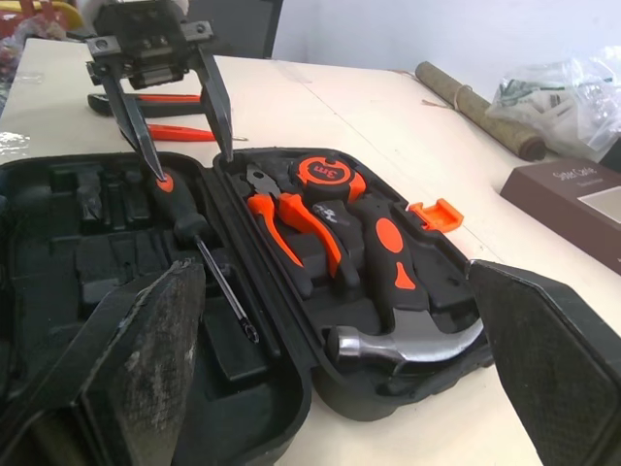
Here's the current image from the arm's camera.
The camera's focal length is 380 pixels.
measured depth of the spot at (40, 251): 22.3 cm.
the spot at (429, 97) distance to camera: 70.8 cm.
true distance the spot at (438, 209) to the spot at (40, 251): 28.4 cm.
